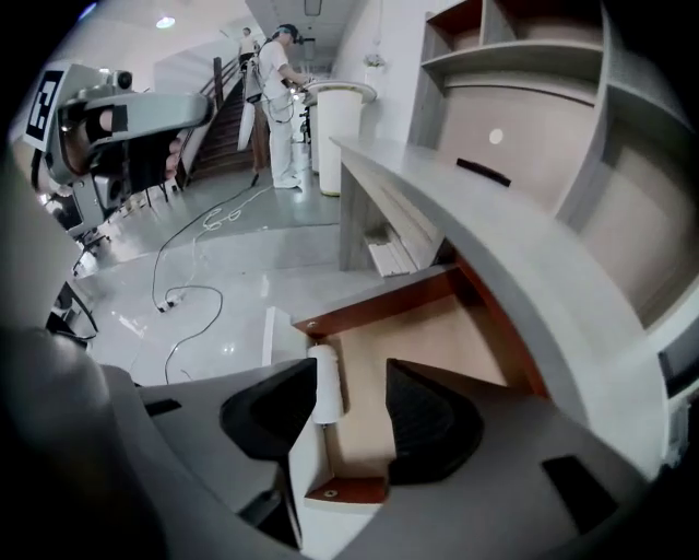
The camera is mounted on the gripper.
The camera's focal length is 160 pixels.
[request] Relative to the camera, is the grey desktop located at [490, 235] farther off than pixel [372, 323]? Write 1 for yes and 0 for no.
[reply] 0
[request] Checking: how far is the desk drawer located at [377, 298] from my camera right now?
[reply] Approx. 16.4 centimeters
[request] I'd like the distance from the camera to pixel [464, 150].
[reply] Approx. 42.9 centimeters
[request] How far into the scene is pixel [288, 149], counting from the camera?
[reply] Approx. 109.6 centimeters
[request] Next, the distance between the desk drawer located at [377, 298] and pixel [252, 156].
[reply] Approx. 302.3 centimeters
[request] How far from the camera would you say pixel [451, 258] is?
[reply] Approx. 14.8 centimeters
